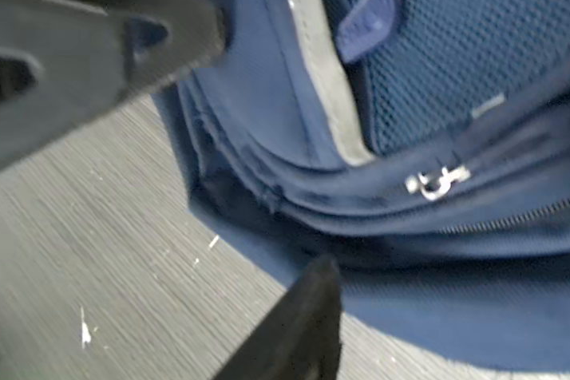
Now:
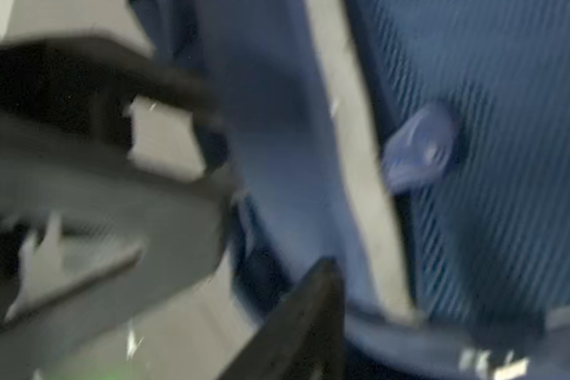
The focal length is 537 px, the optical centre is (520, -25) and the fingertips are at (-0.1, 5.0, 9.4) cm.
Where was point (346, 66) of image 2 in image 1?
out of view
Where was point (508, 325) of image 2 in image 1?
[444, 133]
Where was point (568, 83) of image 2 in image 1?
out of view
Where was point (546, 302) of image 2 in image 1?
[472, 106]
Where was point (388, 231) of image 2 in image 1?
[344, 95]
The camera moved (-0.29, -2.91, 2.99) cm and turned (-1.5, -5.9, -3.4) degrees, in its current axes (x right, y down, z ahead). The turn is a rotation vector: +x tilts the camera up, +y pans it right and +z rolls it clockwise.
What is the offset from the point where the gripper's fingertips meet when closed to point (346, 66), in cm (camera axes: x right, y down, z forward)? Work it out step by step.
Same point in image 1: out of view, so can't triangulate
Depth by eye ≈ 12.1 cm
Right of the camera ≈ -3.9 cm
Down from the camera ≈ 1.9 cm
Offset = (right, down, depth) − fingertips = (-3.9, 1.9, 12.1) − (-0.1, 5.0, 9.4) = (-3.8, -3.1, 2.7) cm
Between the fingers? no
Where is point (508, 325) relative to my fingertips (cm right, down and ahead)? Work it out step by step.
Same point in image 1: (444, 133)
Lens distortion: small
Corrected for the turn = (444, 133) rotated by (1.5, 5.9, 3.4) degrees = (491, 113)
Disparity in y = 113 − 325 = -212 px
Pixels from centre = 113 − (-25) = 138 px
Depth = (focal length × move down − pixels from centre × move ahead) ÷ disparity = (537 × (-2.91) − 138 × 2.99) ÷ (-212) = (-1562.67 − 412.62) ÷ (-212) = -1975.29 ÷ (-212) = 9.3 cm
Right of the camera ≈ -0.2 cm
Down from the camera ≈ 5.7 cm
Offset = (right, down, depth) − fingertips = (-0.2, 5.7, 9.3) − (-0.1, 5.0, 9.4) = (-0.1, 0.7, -0.1) cm
Between the fingers? yes
